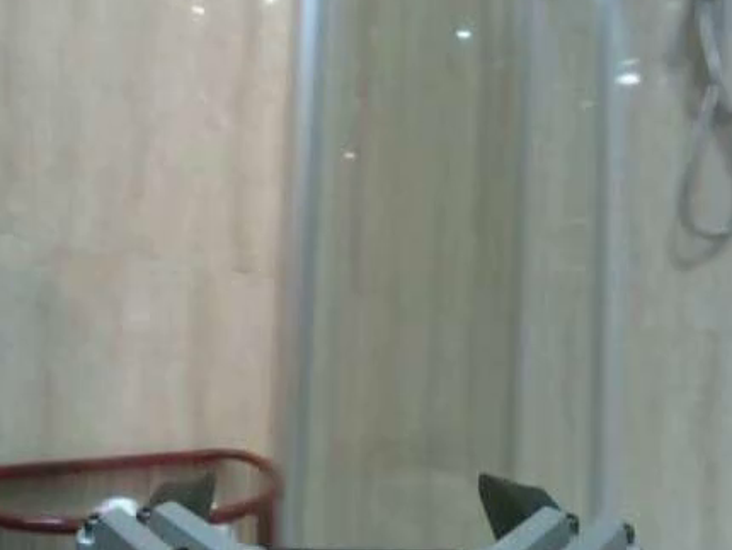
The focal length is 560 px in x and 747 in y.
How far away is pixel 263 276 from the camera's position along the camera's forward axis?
33.78 inches

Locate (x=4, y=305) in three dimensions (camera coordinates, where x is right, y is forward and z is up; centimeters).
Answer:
(-41.6, 59.9, -2.6)

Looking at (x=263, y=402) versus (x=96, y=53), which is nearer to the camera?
(x=96, y=53)

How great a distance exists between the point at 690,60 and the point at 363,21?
0.83m

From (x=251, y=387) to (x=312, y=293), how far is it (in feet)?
0.49

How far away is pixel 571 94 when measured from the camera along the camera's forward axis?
0.66 meters

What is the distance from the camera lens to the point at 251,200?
0.85 meters

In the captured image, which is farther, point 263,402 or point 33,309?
point 263,402

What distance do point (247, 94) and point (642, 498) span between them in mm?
1074

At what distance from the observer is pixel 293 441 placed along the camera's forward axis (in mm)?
861

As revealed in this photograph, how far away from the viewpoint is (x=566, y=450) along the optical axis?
63.6 cm

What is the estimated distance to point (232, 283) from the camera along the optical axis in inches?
32.17

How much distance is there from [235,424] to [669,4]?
4.004 feet

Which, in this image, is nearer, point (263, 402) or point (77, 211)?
point (77, 211)

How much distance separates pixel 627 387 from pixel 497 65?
604 mm

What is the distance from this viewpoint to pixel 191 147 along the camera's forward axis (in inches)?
30.52

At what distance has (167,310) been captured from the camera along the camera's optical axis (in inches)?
29.20

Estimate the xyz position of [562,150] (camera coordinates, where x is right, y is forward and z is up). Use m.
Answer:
(0.227, 0.672, 0.108)

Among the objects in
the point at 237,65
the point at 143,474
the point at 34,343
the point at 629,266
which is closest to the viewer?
the point at 34,343

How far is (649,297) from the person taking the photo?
130.7cm

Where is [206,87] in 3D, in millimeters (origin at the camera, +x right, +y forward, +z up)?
(-233, 796, 204)

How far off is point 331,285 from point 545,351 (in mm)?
352

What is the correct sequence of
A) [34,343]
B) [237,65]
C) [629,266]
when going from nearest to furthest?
[34,343]
[237,65]
[629,266]
